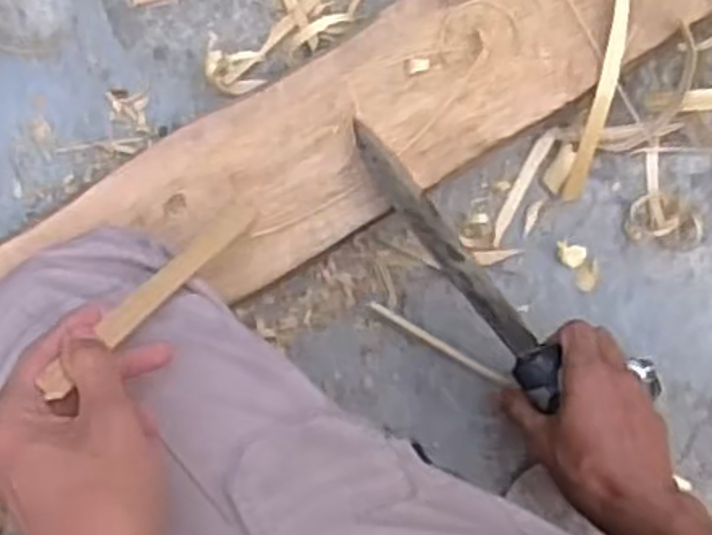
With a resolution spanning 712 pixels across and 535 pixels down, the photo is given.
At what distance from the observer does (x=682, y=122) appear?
719 millimetres

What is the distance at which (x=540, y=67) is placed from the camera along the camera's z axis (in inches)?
26.46

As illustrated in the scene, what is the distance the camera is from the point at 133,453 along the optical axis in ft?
1.351

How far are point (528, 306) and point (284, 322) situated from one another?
0.175 meters

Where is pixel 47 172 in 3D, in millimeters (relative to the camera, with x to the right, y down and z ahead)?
(-227, -70, 706)

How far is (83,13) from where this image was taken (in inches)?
28.24

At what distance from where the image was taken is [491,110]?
0.669 meters

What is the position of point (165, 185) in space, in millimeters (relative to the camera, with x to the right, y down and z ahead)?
(-130, -56, 660)

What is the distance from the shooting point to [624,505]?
0.551 metres

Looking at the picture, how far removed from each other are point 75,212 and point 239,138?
12.3cm

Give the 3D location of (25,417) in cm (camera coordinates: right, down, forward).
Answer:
(-14.2, 6.4, 41.1)

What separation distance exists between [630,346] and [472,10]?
0.261m

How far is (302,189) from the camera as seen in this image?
667mm

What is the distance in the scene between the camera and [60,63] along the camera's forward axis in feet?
2.341

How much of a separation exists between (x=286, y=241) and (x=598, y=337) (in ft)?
0.693

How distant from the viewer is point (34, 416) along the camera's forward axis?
41.4cm
